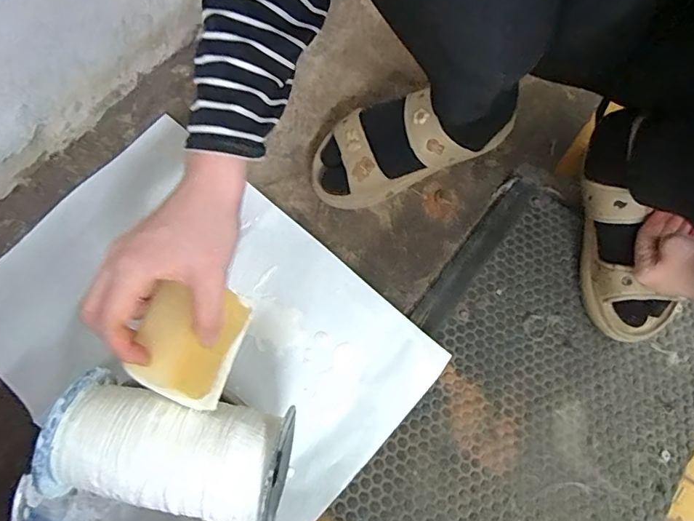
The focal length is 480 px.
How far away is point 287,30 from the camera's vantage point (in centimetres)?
36.4

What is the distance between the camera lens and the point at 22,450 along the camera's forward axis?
1.625 feet

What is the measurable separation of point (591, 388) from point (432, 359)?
0.173 meters

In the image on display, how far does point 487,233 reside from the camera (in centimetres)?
56.4

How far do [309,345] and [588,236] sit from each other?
0.335 metres

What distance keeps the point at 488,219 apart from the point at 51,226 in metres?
0.502

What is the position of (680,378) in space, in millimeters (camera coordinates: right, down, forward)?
(359, 126, 497)

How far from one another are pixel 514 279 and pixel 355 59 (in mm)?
365

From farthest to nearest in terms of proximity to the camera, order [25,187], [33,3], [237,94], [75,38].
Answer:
[25,187]
[75,38]
[33,3]
[237,94]

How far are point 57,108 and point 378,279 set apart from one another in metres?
0.407

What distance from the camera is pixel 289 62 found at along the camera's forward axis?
0.368 meters

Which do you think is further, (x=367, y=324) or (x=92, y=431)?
(x=367, y=324)

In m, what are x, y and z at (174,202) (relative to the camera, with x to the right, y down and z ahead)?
(-0.118, -0.040, 0.337)

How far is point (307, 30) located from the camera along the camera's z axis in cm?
37.7

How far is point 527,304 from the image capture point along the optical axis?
0.524 meters

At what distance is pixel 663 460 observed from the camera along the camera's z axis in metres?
0.471

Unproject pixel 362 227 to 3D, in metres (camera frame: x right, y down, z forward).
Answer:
(0.020, -0.039, 0.568)

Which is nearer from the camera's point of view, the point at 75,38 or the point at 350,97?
the point at 75,38

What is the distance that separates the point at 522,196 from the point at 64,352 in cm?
53.9

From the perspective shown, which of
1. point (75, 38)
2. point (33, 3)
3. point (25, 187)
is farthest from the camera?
point (25, 187)

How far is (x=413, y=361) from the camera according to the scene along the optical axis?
19.58 inches

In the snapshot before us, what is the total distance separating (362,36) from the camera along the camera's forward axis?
670mm

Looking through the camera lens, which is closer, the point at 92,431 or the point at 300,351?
the point at 92,431
